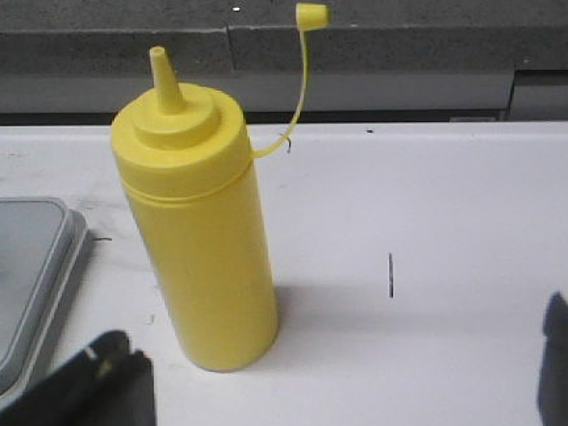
1. is the bottle located at <184, 157> on the gripper's right side
no
2. From this vantage point, how far off is the bottle located at <184, 157>?
27.8 cm
